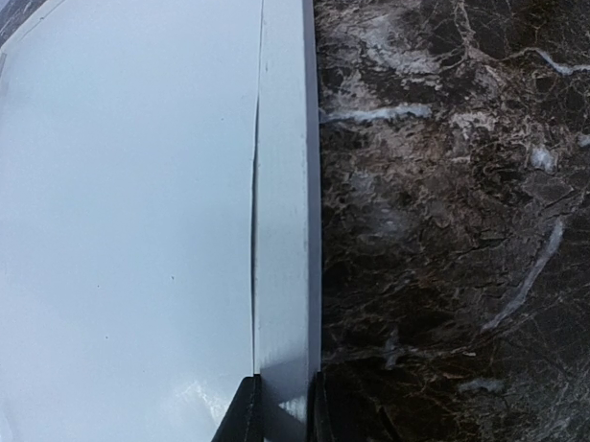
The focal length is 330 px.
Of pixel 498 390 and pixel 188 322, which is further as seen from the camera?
pixel 188 322

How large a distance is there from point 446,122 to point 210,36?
10.0 cm

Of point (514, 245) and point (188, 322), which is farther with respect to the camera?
point (188, 322)

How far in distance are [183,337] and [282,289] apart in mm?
50

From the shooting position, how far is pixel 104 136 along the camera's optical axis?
137mm

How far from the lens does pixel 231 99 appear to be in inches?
4.51

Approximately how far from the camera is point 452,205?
0.296ft

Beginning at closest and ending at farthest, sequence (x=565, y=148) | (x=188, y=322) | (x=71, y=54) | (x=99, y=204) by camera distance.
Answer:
(x=565, y=148)
(x=188, y=322)
(x=99, y=204)
(x=71, y=54)

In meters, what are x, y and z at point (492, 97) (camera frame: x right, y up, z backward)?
(0.063, 0.040, -0.087)

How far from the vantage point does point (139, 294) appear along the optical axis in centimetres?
12.2

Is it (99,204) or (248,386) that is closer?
(248,386)

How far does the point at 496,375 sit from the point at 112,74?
208mm

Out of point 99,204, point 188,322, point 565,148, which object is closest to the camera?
point 565,148

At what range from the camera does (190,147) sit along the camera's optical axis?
12.0 cm

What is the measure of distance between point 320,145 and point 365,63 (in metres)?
0.033

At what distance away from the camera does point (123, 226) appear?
5.02 inches

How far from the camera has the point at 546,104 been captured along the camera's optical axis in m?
0.081

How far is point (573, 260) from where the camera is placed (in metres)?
0.075

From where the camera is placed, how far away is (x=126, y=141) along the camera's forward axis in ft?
0.433

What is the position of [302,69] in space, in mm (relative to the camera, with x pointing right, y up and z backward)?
(3, 49, -98)

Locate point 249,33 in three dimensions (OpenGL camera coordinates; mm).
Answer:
(-17, 74, -114)

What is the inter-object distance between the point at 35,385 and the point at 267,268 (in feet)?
0.610

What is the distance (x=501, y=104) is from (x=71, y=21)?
0.259 metres
